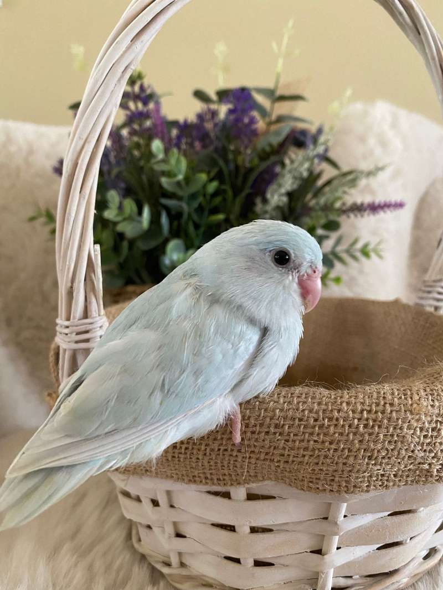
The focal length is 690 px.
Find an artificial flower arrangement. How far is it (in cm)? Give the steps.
Pixel: (216, 181)
Edge pixels: (33, 216), (379, 168)
Span in pixels = √((379 - 33)² + (216 - 168)²) = 349 px
Physical span ≈ 25.0 cm
Depth = focal length × physical span / span in pixels = 690 × 25.0 / 349 = 49.4 cm
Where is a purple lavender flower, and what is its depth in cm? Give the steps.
Pixel: (372, 208)
Edge pixels: (341, 212), (405, 204)
Span in pixels = √((405 - 341)² + (212 - 204)²) = 64 px
Physical span ≈ 5.0 cm
Depth = focal length × physical span / span in pixels = 690 × 5.0 / 64 = 53.9 cm
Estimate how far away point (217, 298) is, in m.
0.304
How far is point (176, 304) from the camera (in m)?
0.301
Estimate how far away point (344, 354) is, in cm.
49.1
